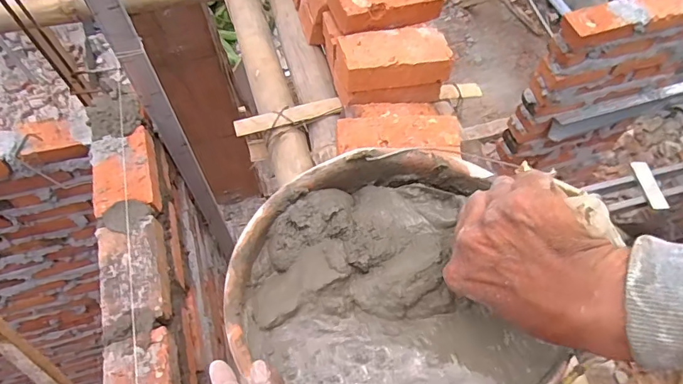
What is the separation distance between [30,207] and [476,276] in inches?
42.36

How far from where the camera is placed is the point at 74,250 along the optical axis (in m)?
1.264

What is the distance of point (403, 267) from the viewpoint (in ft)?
1.250

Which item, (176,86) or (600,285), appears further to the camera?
(176,86)

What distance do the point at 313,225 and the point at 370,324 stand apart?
10.6 centimetres

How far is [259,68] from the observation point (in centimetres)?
79.8

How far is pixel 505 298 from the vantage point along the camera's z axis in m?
0.297

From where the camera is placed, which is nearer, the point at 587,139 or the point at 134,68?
the point at 134,68

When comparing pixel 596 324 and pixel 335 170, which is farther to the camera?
pixel 335 170

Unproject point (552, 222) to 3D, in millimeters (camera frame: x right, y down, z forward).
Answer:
(127, 18, 284)

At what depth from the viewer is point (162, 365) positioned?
0.548m

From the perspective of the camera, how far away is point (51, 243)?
1208 mm

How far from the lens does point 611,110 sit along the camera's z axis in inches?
56.86

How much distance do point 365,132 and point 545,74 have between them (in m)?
0.862

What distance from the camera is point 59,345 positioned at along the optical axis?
172.4cm

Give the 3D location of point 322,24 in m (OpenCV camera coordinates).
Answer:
(-0.031, -0.272, 0.762)

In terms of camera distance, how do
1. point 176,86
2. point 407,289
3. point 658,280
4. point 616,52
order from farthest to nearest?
point 176,86, point 616,52, point 407,289, point 658,280

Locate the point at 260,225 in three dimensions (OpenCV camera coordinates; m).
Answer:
(-0.074, 0.031, 0.433)

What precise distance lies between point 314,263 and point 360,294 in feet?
0.146

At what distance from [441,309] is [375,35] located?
45.5cm

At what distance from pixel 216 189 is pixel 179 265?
1.820 m

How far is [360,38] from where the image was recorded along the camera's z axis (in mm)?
691

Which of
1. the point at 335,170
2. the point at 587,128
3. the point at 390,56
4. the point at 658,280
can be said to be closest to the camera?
the point at 658,280
